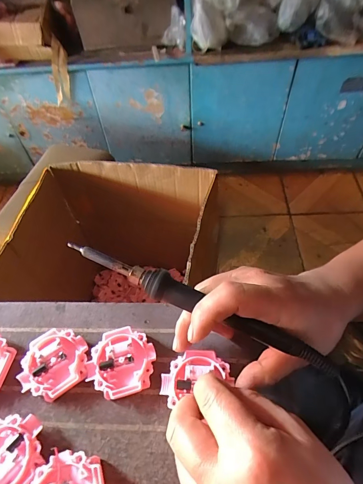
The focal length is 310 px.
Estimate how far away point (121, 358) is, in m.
0.246
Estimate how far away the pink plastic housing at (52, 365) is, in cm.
25.7
